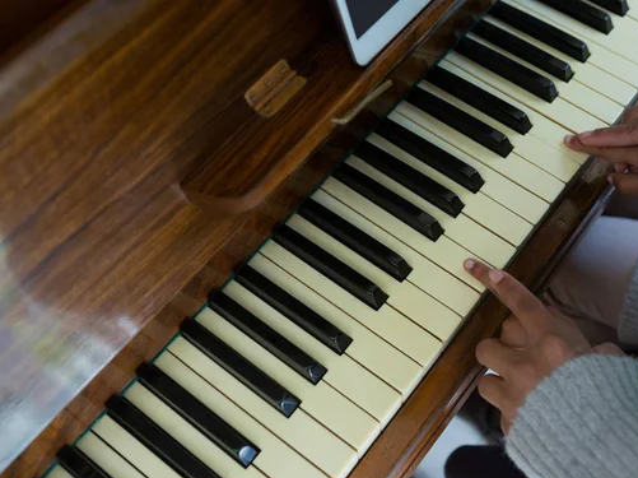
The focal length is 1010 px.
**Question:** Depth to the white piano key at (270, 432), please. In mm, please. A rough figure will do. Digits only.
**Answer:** 648

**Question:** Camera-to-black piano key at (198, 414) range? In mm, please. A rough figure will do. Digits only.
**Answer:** 651

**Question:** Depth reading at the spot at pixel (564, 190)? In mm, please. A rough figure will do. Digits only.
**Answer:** 743

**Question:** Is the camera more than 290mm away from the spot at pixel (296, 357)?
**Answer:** Yes.

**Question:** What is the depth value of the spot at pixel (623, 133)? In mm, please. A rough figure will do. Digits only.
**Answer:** 738

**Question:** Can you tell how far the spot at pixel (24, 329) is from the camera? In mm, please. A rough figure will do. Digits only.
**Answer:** 584

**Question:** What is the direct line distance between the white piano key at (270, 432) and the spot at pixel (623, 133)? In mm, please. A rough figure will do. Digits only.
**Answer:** 334

